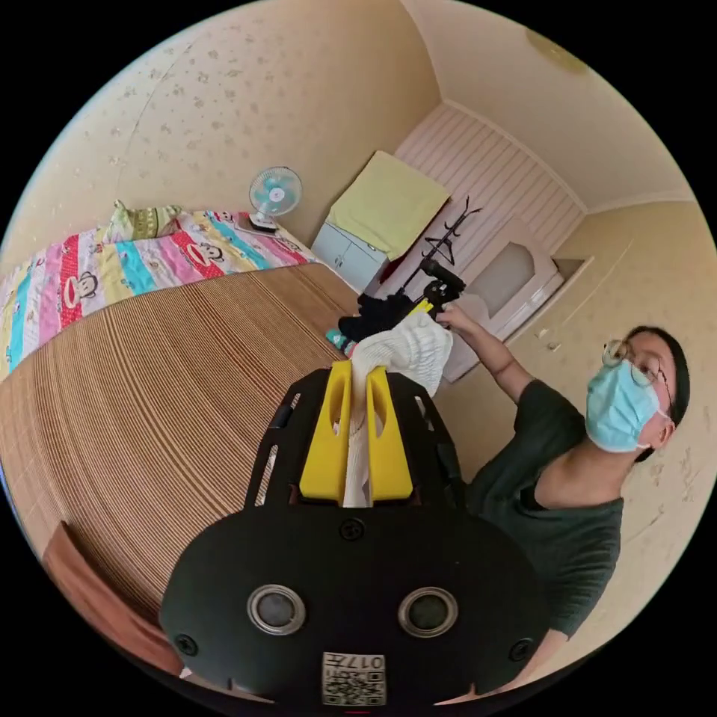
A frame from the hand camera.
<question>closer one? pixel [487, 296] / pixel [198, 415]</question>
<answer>Looks like pixel [198, 415].</answer>
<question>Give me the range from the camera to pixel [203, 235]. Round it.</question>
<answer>0.9 m from the camera.</answer>
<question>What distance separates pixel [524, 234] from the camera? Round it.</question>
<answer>Pixel [524, 234] sits about 1.7 m away.</answer>
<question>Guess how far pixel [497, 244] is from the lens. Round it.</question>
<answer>It's 1.9 m away.</answer>
